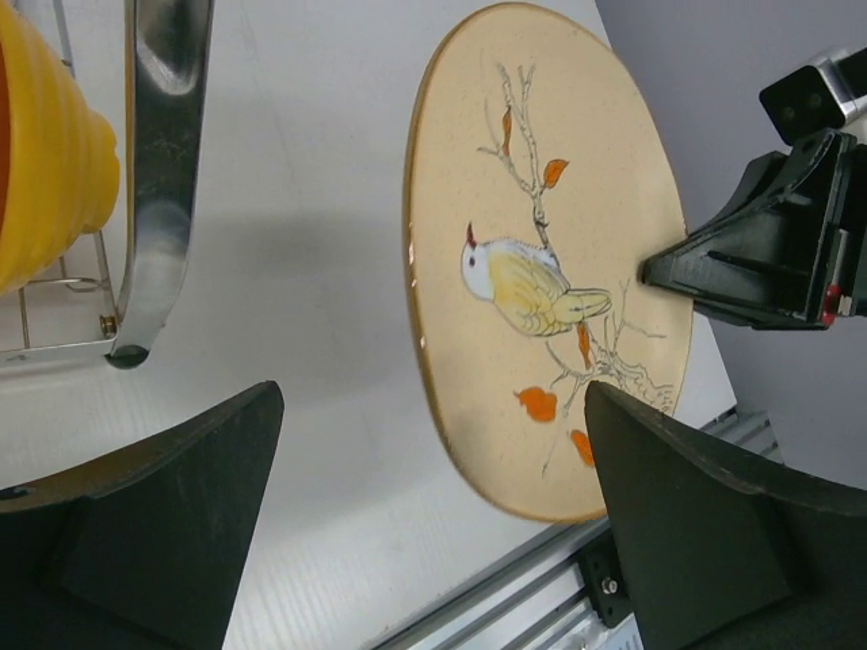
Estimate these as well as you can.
Sorting detections by x descending, would the yellow bowl @ [58, 159] come before or after an object sitting exactly at the image centre?
=> after
Which direction, right or left, would you tug the yellow bowl @ [58, 159] to get it farther from the middle of the image?
=> left
